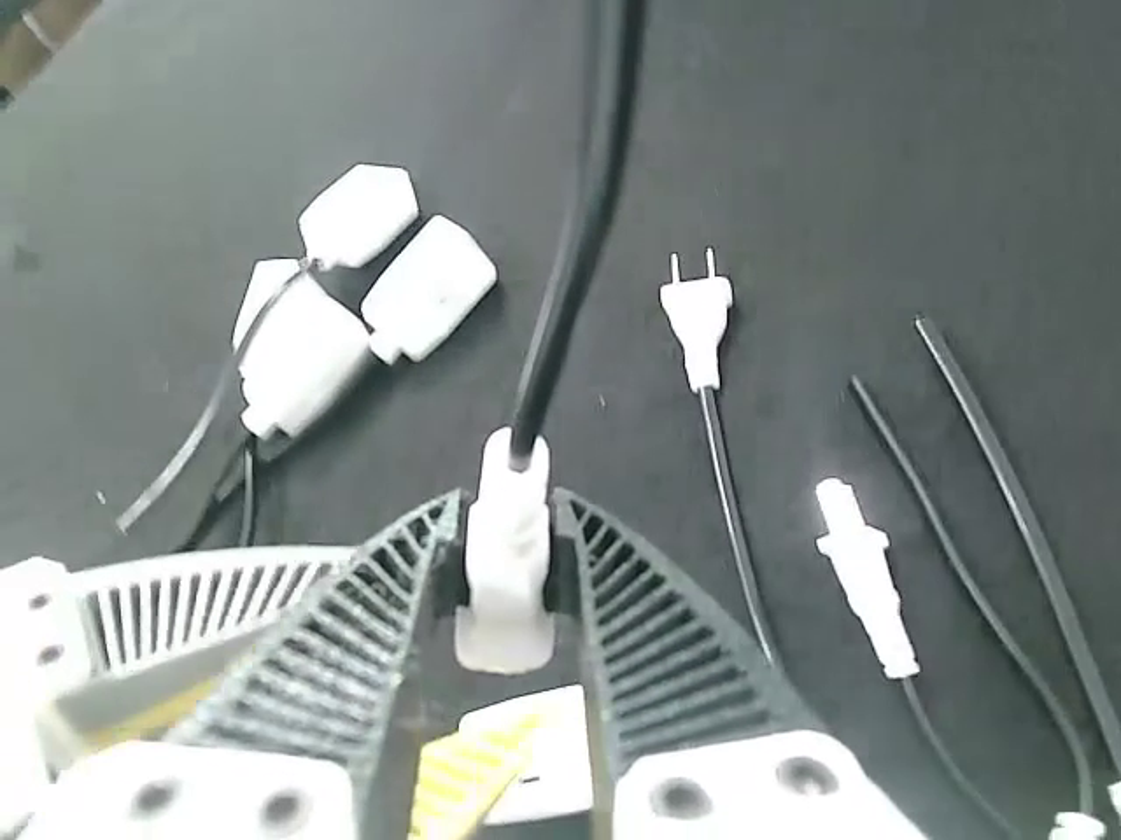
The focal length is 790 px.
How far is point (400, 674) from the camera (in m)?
0.090
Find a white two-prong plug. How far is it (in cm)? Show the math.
Pixel: (505, 587)
Edges: (465, 551), (550, 551)
Apparent size = 550 - 465 = 85 px
Actual size: about 1.3 cm
Distance from the camera = focal length * actual size / apparent size = 790 * 1.3 / 85 = 12.1 cm
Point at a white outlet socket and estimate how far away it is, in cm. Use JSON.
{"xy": [528, 737], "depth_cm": 13.3}
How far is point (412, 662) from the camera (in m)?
0.095
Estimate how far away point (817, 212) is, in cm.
28.6
